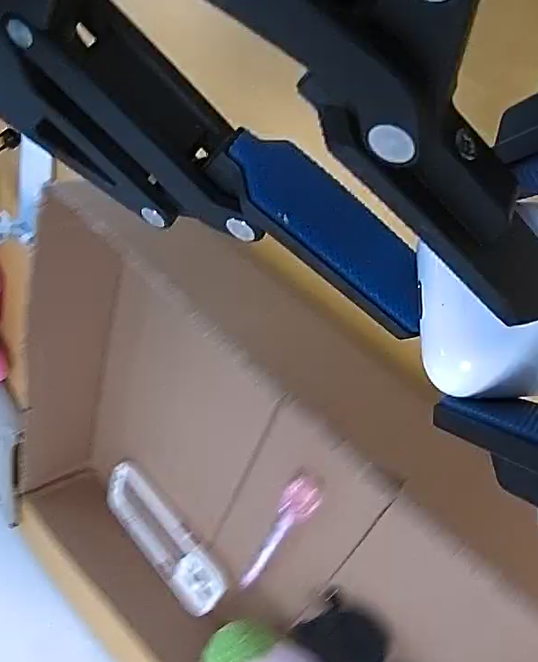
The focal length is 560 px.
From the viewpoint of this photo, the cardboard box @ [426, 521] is 18 centimeters away.
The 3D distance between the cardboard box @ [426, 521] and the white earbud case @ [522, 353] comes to 10 centimeters.
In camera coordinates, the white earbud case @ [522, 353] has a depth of 10 centimeters.
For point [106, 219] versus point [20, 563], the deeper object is point [20, 563].
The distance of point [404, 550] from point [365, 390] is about 12 centimeters.
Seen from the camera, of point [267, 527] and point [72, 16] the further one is point [267, 527].
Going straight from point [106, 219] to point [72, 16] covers 20 centimeters.
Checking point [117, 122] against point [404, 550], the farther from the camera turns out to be point [404, 550].
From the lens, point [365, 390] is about 24 centimeters away.
